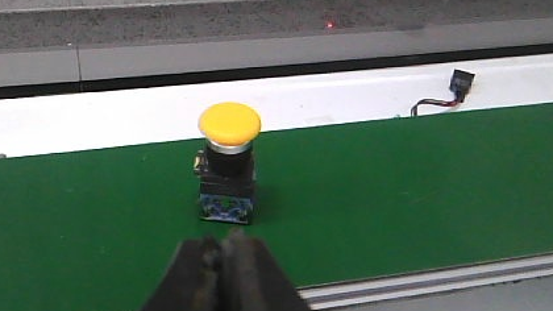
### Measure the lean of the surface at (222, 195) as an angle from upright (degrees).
2

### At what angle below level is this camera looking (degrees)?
40

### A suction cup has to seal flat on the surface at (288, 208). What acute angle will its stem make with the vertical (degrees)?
1

